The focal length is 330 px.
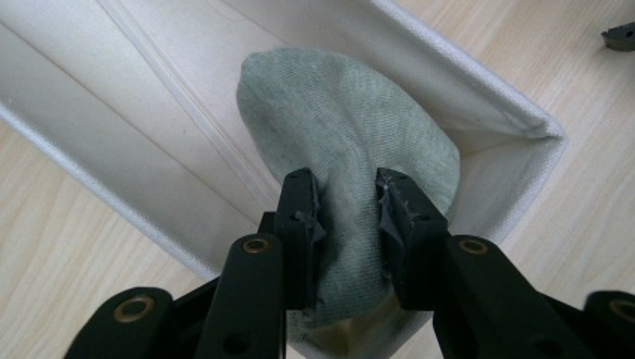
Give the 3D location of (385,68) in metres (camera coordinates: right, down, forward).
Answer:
(0.023, -0.039, 0.112)

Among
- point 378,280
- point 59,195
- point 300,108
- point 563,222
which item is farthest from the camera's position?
point 59,195

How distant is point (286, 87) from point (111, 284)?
18.1 centimetres

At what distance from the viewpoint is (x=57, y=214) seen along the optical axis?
0.693 ft

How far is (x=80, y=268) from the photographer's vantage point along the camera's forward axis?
0.208 meters

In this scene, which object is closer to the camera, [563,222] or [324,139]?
[324,139]

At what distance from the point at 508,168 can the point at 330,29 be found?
0.272 ft

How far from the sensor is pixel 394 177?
0.098 metres

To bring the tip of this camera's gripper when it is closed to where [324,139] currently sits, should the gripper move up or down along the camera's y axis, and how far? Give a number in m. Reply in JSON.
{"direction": "up", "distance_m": 0.021}

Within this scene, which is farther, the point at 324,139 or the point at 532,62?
the point at 532,62

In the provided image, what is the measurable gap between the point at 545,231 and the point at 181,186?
0.214 metres

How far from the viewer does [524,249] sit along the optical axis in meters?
0.192

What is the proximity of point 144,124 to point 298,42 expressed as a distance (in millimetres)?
108

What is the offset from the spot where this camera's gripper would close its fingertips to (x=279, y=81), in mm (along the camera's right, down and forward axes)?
(-23, -42, 1)

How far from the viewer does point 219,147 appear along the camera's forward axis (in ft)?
0.655

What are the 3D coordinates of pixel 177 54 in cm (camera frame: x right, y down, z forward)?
(-8.8, -7.9, 20.4)

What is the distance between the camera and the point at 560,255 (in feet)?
0.624

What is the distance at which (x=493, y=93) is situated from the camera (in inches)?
3.79

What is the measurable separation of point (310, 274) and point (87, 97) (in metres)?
0.200

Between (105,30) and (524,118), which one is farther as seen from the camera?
(105,30)

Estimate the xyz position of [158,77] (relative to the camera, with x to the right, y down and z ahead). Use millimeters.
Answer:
(-100, -65, 203)

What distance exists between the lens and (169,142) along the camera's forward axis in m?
0.201

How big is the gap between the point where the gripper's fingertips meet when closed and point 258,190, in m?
0.095

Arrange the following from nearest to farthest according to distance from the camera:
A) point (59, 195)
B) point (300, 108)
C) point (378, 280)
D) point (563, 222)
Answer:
point (378, 280), point (300, 108), point (563, 222), point (59, 195)

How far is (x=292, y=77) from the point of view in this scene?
114 mm

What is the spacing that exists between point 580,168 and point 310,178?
184mm

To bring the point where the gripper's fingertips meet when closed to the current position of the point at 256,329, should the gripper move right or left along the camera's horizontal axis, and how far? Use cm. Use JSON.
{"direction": "left", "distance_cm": 1.9}
